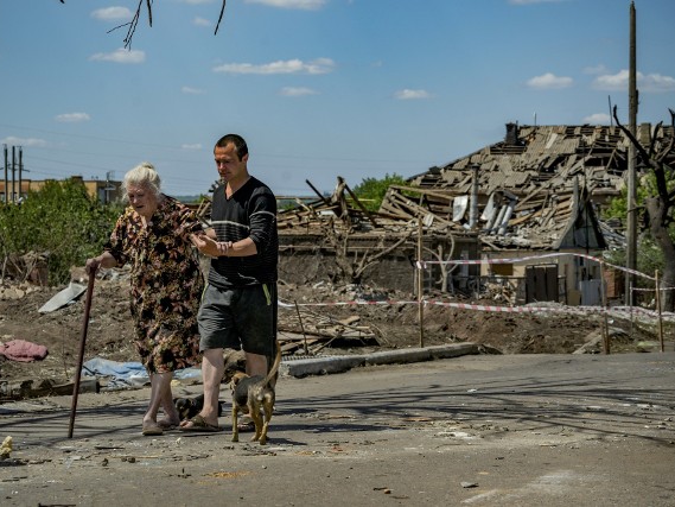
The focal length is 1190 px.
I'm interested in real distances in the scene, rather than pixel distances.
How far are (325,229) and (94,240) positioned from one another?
14.8 meters

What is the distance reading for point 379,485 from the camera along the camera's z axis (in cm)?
612

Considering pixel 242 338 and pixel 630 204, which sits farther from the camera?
pixel 630 204

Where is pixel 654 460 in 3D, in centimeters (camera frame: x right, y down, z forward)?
(185, 120, 693)

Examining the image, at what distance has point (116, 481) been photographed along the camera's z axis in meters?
6.21

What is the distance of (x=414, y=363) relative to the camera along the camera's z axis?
15841 millimetres

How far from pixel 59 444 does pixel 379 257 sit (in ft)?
77.4

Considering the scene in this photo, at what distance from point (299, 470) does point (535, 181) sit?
6250 cm

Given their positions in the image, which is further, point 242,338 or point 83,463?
point 242,338

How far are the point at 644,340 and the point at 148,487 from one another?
1805 cm

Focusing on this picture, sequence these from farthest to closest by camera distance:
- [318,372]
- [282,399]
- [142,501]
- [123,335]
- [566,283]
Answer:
[566,283], [123,335], [318,372], [282,399], [142,501]

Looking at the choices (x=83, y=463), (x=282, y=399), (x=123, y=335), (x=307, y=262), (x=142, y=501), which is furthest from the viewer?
(x=307, y=262)

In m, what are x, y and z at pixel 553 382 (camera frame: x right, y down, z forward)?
(2.20, 1.32, 12.11)

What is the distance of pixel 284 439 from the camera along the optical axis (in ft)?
25.9

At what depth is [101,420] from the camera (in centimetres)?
928

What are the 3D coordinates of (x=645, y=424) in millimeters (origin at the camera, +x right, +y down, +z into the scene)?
(2230, 1235, 8596)

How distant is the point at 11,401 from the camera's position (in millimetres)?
11111

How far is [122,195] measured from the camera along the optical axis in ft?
27.7

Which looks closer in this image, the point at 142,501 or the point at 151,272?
the point at 142,501

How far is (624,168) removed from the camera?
6883cm

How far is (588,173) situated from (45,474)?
63.4m

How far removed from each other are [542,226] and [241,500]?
3992cm

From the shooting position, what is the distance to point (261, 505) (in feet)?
18.4
